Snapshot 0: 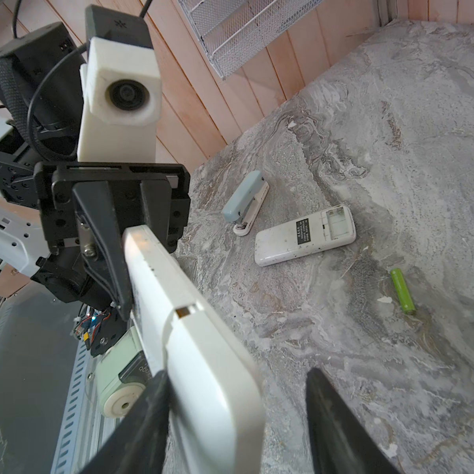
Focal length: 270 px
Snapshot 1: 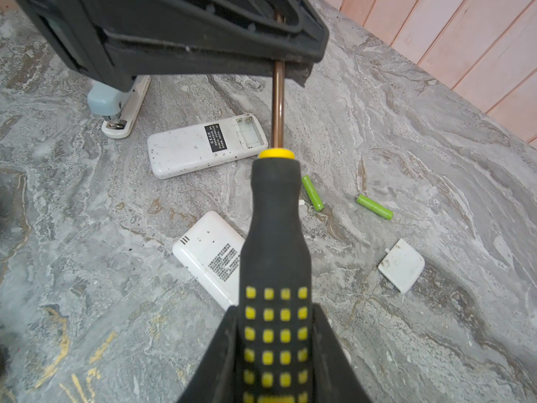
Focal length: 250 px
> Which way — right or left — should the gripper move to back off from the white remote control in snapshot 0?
left
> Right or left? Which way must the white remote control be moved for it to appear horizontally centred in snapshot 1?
right
